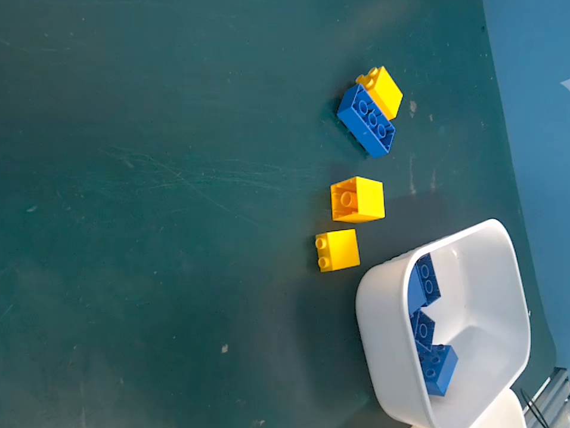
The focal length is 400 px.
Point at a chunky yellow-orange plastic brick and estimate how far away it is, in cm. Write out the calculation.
Position in the image: (378, 83)
Edges: (369, 73), (399, 108)
Span in the image = √((399 - 369)² + (108 - 73)²) = 46 px
Physical span ≈ 4.5 cm
Depth = focal length · physical span / span in the image = 400 · 4.5 / 46 = 39.1 cm
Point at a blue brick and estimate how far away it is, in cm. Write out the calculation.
Position in the image: (358, 113)
Edges: (345, 95), (389, 150)
Span in the image = √((389 - 345)² + (150 - 95)²) = 70 px
Physical span ≈ 7.2 cm
Depth = focal length · physical span / span in the image = 400 · 7.2 / 70 = 41.1 cm
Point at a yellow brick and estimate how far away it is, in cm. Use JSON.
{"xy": [358, 194], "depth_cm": 35.8}
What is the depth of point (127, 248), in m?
0.252
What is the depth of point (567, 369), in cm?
72.2
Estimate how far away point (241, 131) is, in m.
0.317
